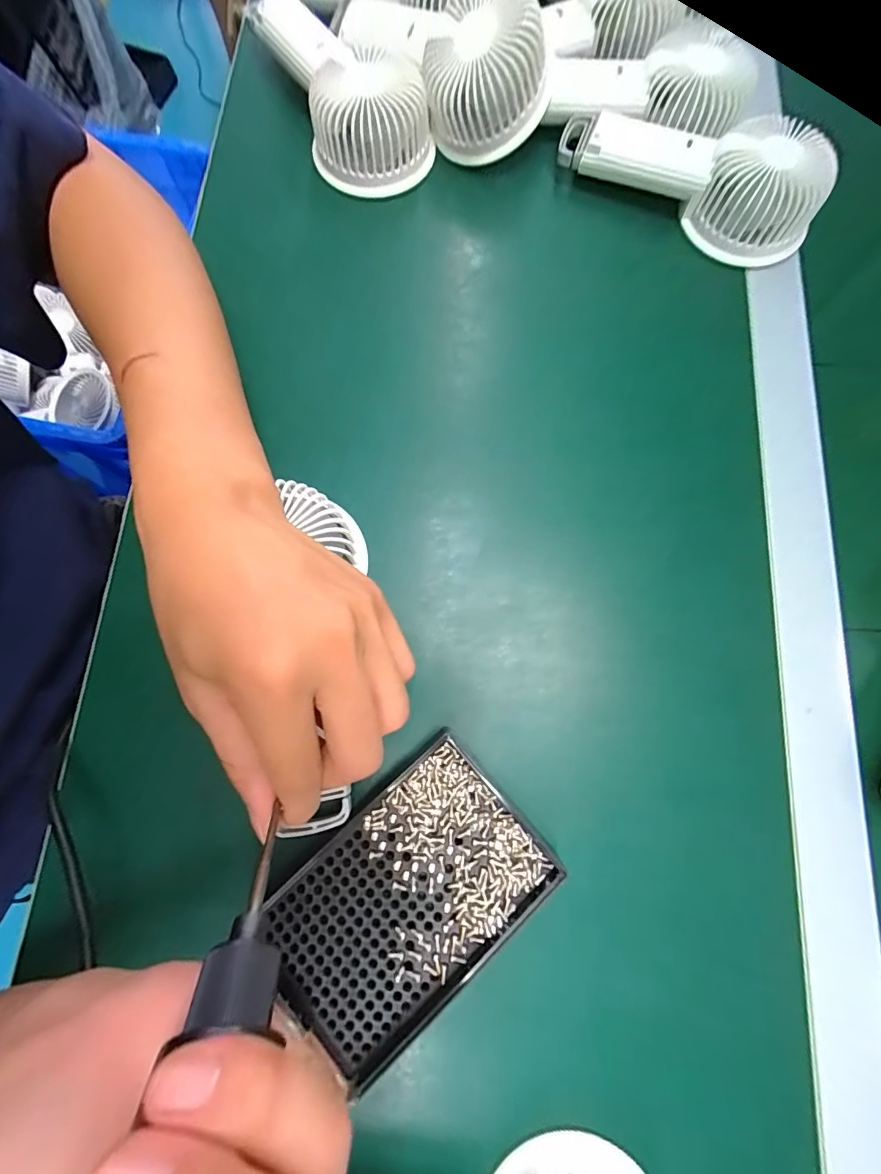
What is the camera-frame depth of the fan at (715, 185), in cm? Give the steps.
Edge pixels: (558, 163), (838, 169)
True size across the line of sight ≈ 20.0 cm
Size in the image = √((838 - 558)² + (169 - 163)²) = 280 px
Focal length ≈ 430 px
Depth = focal length · true size / size in the image = 430 · 20.0 / 280 = 30.7 cm
